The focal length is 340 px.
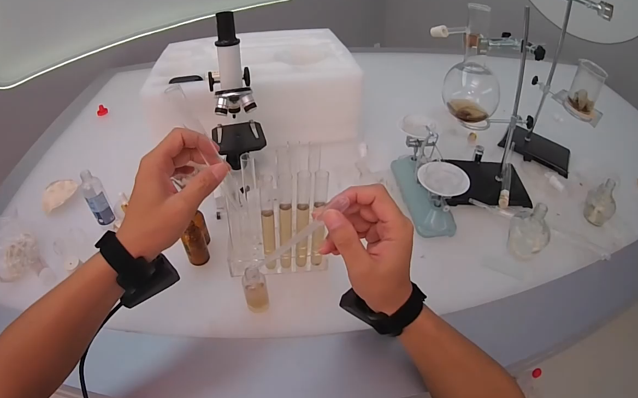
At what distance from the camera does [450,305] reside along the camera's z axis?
1.405ft

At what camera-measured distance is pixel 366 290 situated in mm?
307

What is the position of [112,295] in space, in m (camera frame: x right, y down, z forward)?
(-0.183, 0.095, 0.256)

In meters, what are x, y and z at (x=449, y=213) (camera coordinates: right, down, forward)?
(0.213, 0.029, 0.521)

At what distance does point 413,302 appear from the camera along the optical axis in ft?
1.052

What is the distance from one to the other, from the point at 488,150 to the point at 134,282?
2.365ft

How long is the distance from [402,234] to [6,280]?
57.5 centimetres

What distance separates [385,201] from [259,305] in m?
0.217

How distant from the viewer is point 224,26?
419 millimetres

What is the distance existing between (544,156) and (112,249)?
83.6cm

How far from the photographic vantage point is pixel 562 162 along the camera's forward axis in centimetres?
64.0

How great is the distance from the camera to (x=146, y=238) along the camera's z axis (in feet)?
0.866

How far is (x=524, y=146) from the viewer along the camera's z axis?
69.2cm

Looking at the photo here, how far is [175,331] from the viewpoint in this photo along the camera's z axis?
379mm

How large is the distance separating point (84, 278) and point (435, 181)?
1.501ft

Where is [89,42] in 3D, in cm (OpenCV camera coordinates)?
(-96.0, -63.6, 105.3)

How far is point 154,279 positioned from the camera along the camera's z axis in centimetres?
30.2
